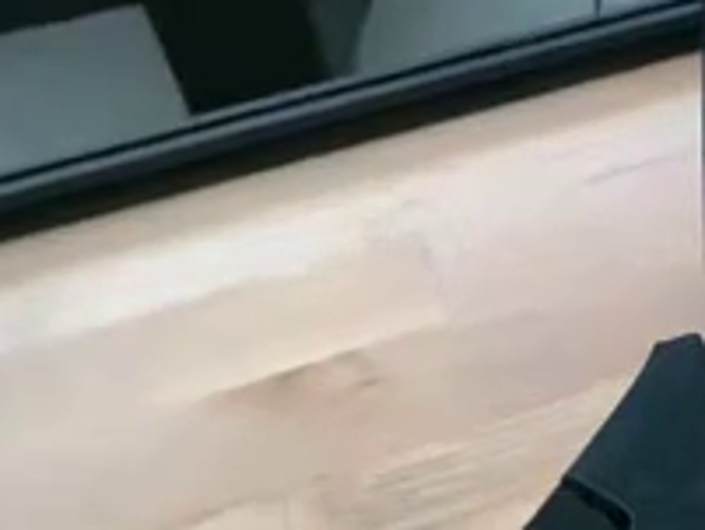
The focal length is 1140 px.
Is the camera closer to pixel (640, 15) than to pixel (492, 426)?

No.

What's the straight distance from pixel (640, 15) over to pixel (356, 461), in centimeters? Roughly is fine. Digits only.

23

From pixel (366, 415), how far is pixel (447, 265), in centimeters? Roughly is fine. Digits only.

7

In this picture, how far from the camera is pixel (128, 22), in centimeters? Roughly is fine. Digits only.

259

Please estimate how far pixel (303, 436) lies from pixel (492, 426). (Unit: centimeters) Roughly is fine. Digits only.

6

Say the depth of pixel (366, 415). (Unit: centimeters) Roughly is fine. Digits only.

35

